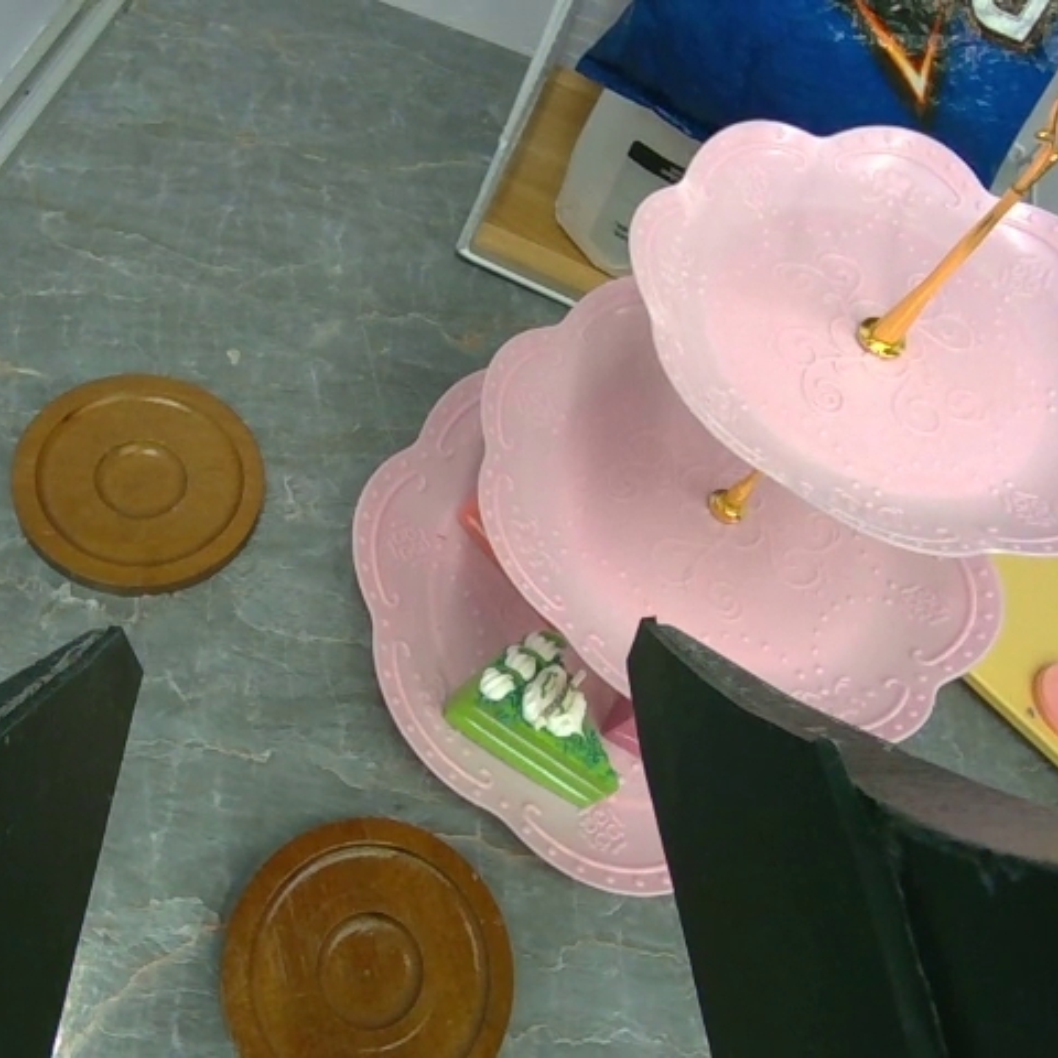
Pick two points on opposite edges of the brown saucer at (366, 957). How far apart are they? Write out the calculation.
True size ~ 10.6 cm
Edges: (228, 937), (508, 937)
Size in pixels = 508 - 228 = 280 px
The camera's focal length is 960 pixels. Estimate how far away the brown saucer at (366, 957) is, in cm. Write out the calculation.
Depth = focal length * true size / size in pixels = 960 * 10.6 / 280 = 36.3 cm
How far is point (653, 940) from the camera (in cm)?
38.5
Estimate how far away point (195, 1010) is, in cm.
33.8
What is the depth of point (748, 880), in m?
0.10
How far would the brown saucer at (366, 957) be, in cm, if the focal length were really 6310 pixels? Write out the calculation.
Depth = focal length * true size / size in pixels = 6310 * 10.6 / 280 = 238.9 cm
